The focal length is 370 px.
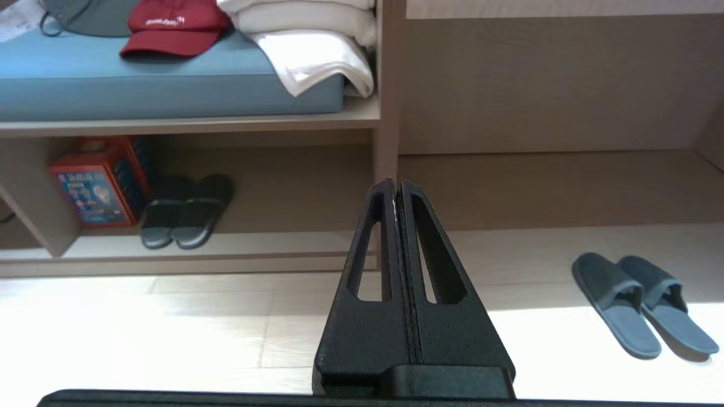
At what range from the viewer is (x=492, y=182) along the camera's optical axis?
1214mm

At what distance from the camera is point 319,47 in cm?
66.1

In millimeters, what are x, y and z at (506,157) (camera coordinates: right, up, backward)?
(510, 173, -1316)

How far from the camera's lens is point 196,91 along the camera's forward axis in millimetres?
660

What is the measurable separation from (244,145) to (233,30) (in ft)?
1.81

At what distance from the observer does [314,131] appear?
1.23 meters

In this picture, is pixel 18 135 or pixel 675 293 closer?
pixel 18 135

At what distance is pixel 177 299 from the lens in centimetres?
88.8

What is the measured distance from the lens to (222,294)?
0.90m

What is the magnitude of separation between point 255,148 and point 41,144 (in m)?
0.56

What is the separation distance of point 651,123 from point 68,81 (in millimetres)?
1646

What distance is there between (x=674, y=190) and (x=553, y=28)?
2.134 ft

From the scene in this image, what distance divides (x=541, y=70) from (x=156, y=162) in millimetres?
1243

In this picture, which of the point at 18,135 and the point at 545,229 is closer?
the point at 18,135

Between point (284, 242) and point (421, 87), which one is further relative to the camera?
point (421, 87)

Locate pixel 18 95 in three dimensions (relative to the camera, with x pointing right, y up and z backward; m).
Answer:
(-0.617, 0.197, -0.652)

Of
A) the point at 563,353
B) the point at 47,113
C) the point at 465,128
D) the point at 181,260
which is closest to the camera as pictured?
the point at 47,113

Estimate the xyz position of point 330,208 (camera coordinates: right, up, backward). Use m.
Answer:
(-0.094, -0.007, -1.023)

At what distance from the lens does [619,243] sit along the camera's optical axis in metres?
1.00

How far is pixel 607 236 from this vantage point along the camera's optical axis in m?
1.02

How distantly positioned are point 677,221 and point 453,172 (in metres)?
0.66

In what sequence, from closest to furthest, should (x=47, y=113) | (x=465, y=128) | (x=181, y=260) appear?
(x=47, y=113) → (x=181, y=260) → (x=465, y=128)

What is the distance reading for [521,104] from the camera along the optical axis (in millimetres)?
1219
